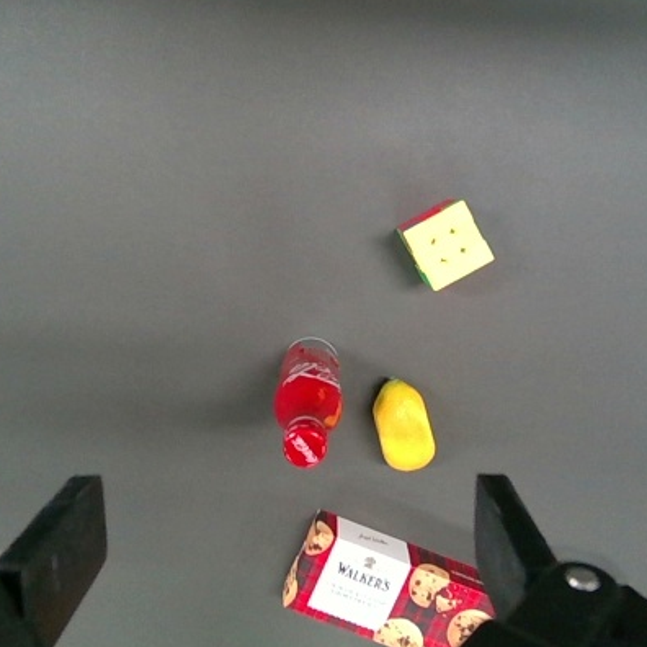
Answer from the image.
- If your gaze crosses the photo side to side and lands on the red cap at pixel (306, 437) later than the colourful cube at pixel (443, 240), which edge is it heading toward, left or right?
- Left.
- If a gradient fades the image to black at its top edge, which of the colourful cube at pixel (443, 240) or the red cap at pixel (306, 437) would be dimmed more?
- The colourful cube.
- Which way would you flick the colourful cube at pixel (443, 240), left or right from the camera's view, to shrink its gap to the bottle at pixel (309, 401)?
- Left.
